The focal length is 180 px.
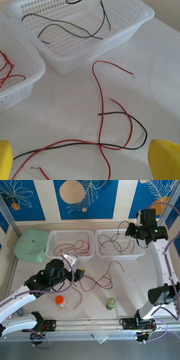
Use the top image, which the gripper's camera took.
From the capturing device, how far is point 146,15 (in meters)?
0.51

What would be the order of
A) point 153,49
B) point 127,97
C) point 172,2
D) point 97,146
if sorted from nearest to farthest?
point 97,146
point 127,97
point 153,49
point 172,2

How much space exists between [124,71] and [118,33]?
0.11 m

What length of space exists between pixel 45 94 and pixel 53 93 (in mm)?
20

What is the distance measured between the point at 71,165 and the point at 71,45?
333 millimetres

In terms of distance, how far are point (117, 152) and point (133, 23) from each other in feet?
1.03

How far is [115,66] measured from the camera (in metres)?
0.51

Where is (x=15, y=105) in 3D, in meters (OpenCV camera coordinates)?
(-0.171, 0.036, 0.402)

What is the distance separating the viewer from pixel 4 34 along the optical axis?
0.43 meters

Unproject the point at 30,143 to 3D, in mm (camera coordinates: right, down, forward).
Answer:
(-120, 108, 361)

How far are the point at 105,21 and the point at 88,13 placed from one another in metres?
0.07

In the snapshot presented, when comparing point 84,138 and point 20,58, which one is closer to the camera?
point 84,138

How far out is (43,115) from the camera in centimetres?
39.8

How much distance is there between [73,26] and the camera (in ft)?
1.92

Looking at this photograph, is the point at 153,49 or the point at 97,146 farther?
the point at 153,49

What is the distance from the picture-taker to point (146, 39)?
0.60 metres

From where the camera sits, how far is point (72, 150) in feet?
1.20

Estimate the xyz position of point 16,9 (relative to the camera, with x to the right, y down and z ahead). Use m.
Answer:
(-0.201, -0.220, 0.470)

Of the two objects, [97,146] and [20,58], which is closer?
[97,146]

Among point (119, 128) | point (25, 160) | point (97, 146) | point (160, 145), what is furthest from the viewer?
point (119, 128)

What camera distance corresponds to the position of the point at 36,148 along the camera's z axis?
14.06 inches

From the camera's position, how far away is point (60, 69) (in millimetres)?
432

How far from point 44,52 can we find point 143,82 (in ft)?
0.90
